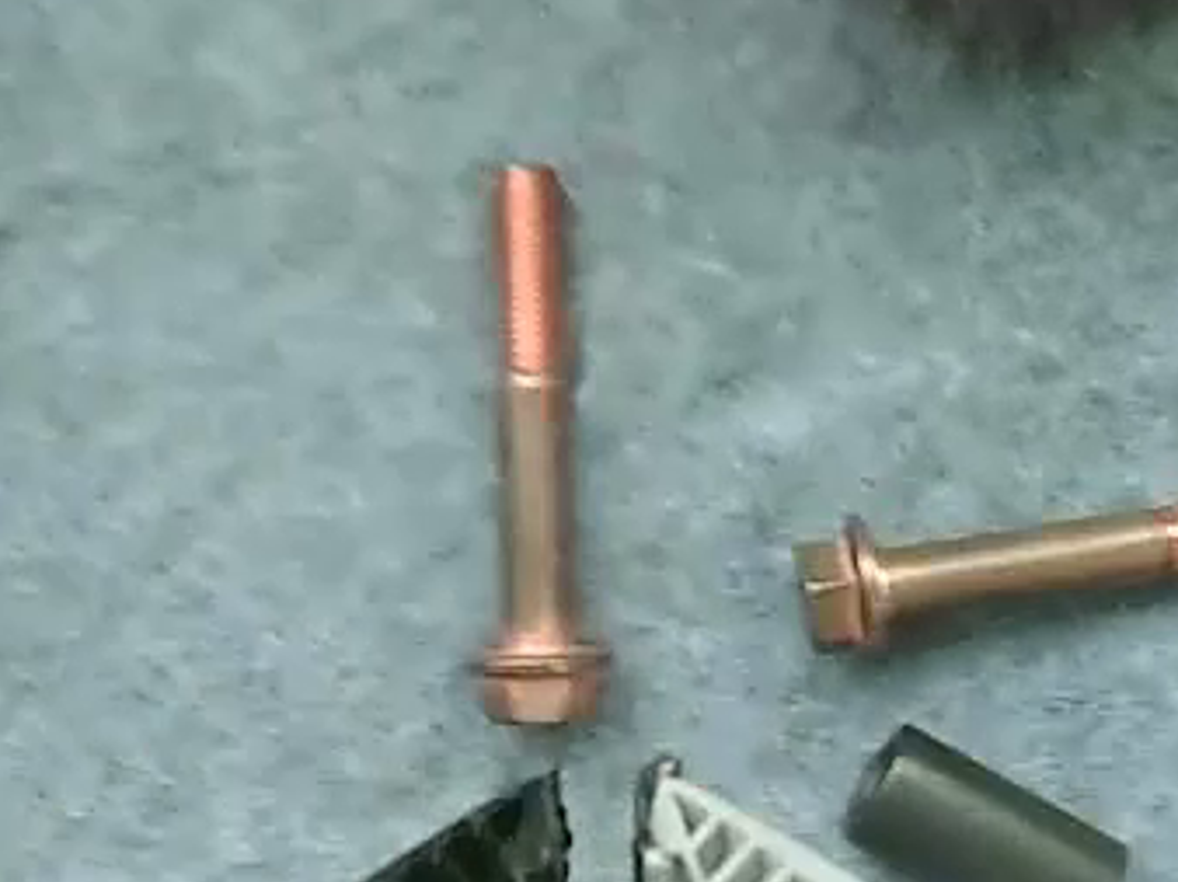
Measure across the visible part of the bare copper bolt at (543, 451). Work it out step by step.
Real span ≈ 7.2 cm
Opposite edges: (543, 165), (543, 723)
Span in pixels = 723 - 165 = 558 px
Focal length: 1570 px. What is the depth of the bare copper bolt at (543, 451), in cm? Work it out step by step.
Depth = focal length × real span / span in pixels = 1570 × 7.2 / 558 = 20.3 cm
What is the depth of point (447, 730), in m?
0.220
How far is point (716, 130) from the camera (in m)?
0.207
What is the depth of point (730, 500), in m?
0.213
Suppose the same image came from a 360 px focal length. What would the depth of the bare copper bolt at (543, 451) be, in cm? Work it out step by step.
Depth = focal length × real span / span in pixels = 360 × 7.2 / 558 = 4.6 cm
